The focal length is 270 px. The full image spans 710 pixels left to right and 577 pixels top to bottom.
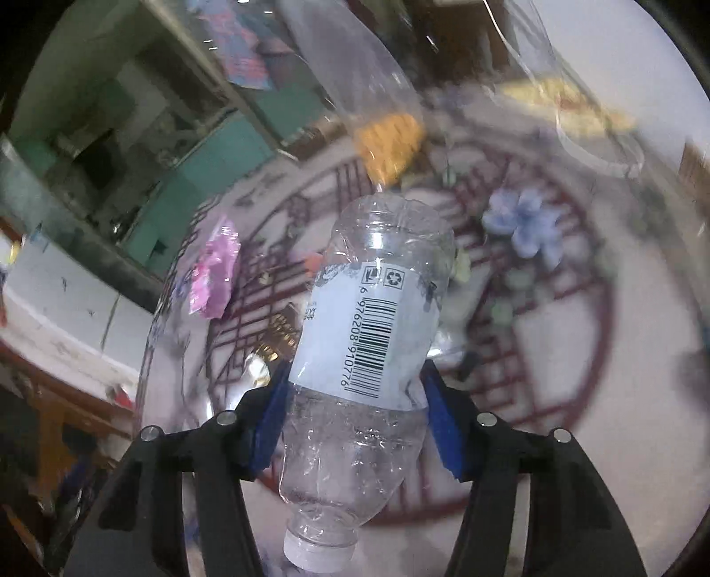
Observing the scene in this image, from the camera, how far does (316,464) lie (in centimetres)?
10.3

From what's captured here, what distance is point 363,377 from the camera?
3.89 inches

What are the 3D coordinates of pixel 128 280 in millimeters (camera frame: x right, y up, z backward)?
(-1589, 132, -1419)

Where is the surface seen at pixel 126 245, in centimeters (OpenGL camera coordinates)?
(-164.7, 39.0, -141.3)

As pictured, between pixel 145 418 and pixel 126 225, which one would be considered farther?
pixel 126 225

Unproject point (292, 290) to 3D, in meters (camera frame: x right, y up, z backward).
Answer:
(-0.066, 0.009, -0.279)

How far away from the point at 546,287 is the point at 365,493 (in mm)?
178

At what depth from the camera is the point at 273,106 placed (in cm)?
83.0

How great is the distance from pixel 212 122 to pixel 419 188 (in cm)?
298.7

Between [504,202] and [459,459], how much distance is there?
0.23 metres

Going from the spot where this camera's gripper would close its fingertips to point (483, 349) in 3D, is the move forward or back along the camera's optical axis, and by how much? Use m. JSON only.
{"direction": "forward", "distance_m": 0.039}

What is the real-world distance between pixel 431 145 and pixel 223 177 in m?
2.66

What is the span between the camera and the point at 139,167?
6.717 ft

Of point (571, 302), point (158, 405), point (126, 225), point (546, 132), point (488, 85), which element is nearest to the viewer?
point (571, 302)

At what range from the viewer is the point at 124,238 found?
1444mm

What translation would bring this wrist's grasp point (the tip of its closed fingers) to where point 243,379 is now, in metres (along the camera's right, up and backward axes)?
(-0.114, -0.043, -0.121)

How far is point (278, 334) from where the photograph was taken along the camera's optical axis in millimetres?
217

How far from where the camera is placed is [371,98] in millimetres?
269

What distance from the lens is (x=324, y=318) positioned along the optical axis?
0.11 metres

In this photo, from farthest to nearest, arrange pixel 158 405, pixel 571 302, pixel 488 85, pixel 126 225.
pixel 126 225 → pixel 488 85 → pixel 158 405 → pixel 571 302

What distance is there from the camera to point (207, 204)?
0.60 metres

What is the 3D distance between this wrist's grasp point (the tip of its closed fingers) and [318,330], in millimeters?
35

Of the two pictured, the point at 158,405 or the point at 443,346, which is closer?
the point at 443,346

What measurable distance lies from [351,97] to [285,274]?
0.795 feet

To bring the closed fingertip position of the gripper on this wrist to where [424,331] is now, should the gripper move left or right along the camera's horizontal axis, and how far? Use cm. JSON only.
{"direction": "right", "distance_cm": 2.6}

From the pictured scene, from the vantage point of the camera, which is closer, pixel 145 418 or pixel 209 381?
pixel 209 381
